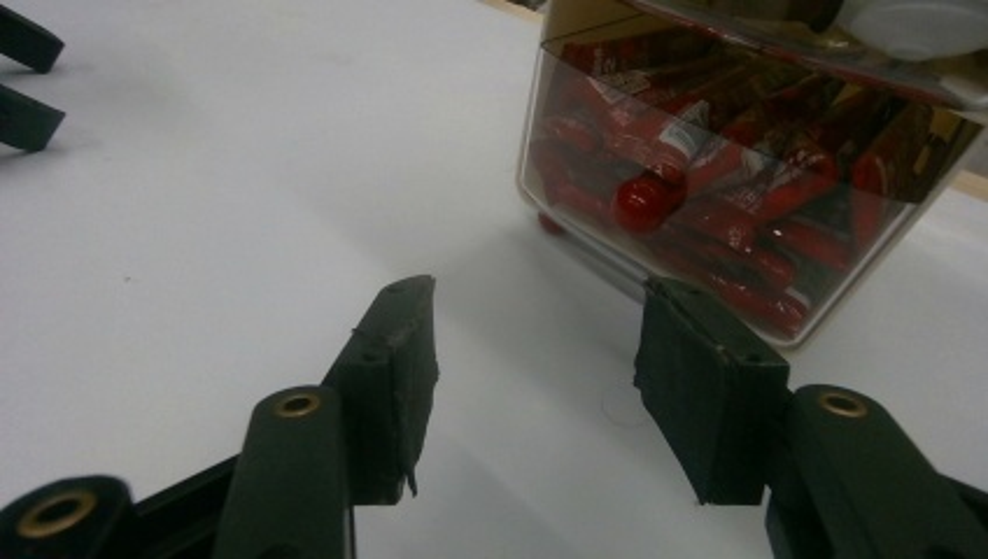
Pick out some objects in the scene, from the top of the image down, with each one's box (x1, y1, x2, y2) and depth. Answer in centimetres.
1. clear plastic container: [520, 0, 981, 347], 14.5 cm
2. red wrapped candy stick: [562, 28, 713, 77], 18.8 cm
3. red wrapped candy stick: [541, 51, 736, 154], 17.5 cm
4. red wrapped candy stick: [606, 63, 806, 184], 15.9 cm
5. red wrapped candy stick: [718, 91, 888, 221], 13.9 cm
6. red wrapped candy stick: [851, 102, 932, 252], 13.3 cm
7. red ball: [611, 172, 685, 233], 15.1 cm
8. red wrapped candy stick: [655, 226, 797, 291], 15.5 cm
9. red wrapped candy stick: [655, 245, 811, 338], 16.0 cm

